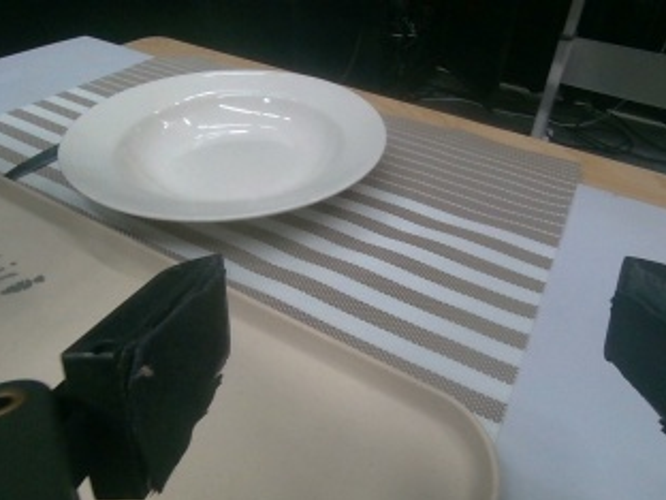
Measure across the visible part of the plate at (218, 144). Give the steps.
Actual size: about 20.5 cm
Edges: (58, 156), (384, 135)
Apparent size = sqrt((384 - 58)^2 + (156 - 135)^2) = 327 px
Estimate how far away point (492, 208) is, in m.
0.33
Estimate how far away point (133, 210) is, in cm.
24.6
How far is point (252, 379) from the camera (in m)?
0.21
